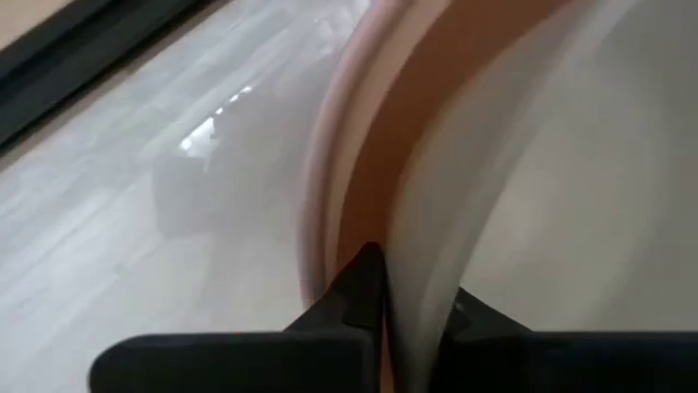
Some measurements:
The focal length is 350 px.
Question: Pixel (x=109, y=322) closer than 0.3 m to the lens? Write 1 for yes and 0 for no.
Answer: 1

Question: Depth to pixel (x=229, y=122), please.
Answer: Depth: 0.155 m.

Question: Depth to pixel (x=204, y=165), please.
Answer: Close to 0.155 m.

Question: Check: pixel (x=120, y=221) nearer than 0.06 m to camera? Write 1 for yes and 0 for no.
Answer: 0

